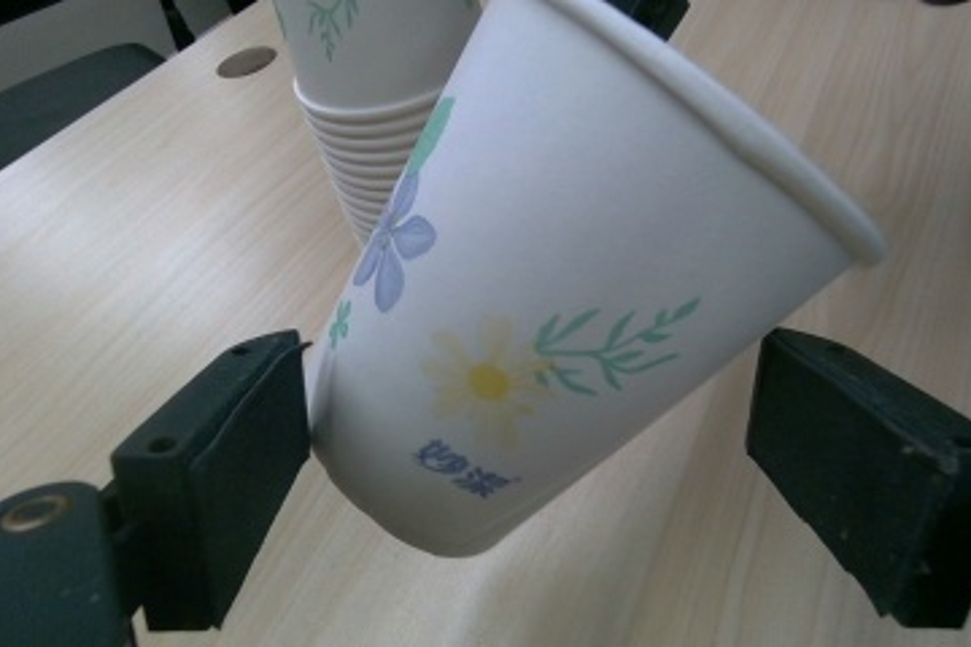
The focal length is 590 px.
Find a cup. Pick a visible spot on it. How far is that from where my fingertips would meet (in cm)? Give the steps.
Where the fingertips would meet: at (522, 362), depth: about 11.4 cm
Cup: at (613, 227), depth: about 6.8 cm
Forward = object depth - fingertip depth = 6.8 - 11.4 = -4.6 cm
Right of the fingertips: about 0.7 cm
Down from the fingertips: about -1.9 cm
Distance = sqrt(forward^2 + right^2 + down^2) = sqrt((-4.6)^2 + 0.7^2 + (-1.9)^2) = 5.0 cm
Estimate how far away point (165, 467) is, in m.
0.06
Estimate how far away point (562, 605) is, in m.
0.18
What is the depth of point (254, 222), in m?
0.33
